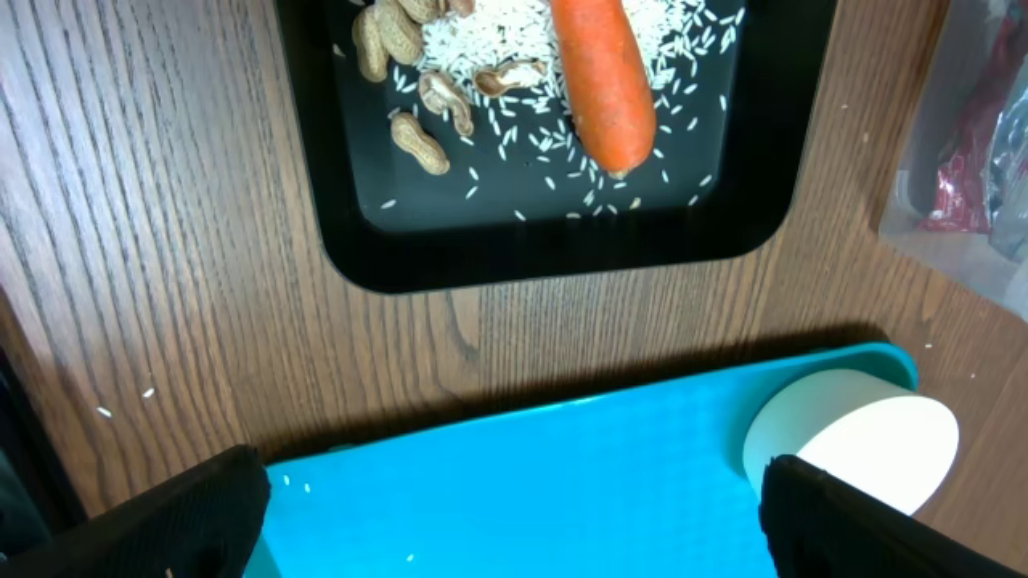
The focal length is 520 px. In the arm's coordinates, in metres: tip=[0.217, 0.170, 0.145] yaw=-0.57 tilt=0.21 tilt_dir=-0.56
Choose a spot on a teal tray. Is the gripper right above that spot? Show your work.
Teal tray: at (590, 487)
Going straight down, the gripper lands at: (442, 218)
Error right in the image ≈ 0.083 m
Error up in the image ≈ -0.177 m
Image right, in the arm's axes = (cos(yaw), sin(yaw)) = (cos(-0.57), sin(-0.57)) = (0.842, -0.540)
Image up, in the arm's axes = (-sin(yaw), cos(yaw)) = (0.540, 0.842)
Move = error right × image right + error up × image up = 0.083 × (0.842, -0.540) + (-0.177) × (0.540, 0.842) = (-0.026, -0.194) m
Goal = tip + move = (0.217, 0.170) + (-0.026, -0.194) = (0.191, -0.024) m
Length of the move = √((-0.026)² + (-0.194)²) = 0.196 m
Lined up (within 0.02 m)? 0.196 ≥ 0.02, so no
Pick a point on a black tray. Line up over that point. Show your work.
Black tray: at (447, 241)
Going straight down, the gripper lands at: (442, 218)
Error right in the image ≈ 0.002 m
Error up in the image ≈ -0.009 m
Image right, in the arm's axes = (cos(yaw), sin(yaw)) = (cos(-0.57), sin(-0.57)) = (0.842, -0.540)
Image up, in the arm's axes = (-sin(yaw), cos(yaw)) = (0.540, 0.842)
Move = error right × image right + error up × image up = 0.002 × (0.842, -0.540) + (-0.009) × (0.540, 0.842) = (-0.003, -0.009) m
Goal = tip + move = (0.217, 0.170) + (-0.003, -0.009) = (0.214, 0.161) m
Length of the move = √((-0.003)² + (-0.009)²) = 0.009 m
Lined up already (within 0.02 m)? 0.009 < 0.02, so yes
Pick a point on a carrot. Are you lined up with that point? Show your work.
Carrot: at (604, 71)
Going straight down, the gripper lands at: (442, 218)
Error right in the image ≈ 0.059 m
Error up in the image ≈ 0.062 m
Image right, in the arm's axes = (cos(yaw), sin(yaw)) = (cos(-0.57), sin(-0.57)) = (0.842, -0.540)
Image up, in the arm's axes = (-sin(yaw), cos(yaw)) = (0.540, 0.842)
Move = error right × image right + error up × image up = 0.059 × (0.842, -0.540) + 0.062 × (0.540, 0.842) = (0.083, 0.020) m
Goal = tip + move = (0.217, 0.170) + (0.083, 0.020) = (0.300, 0.190) m
Length of the move = √(0.083² + 0.020²) = 0.085 m
Lined up (within 0.02 m)? 0.085 ≥ 0.02, so no
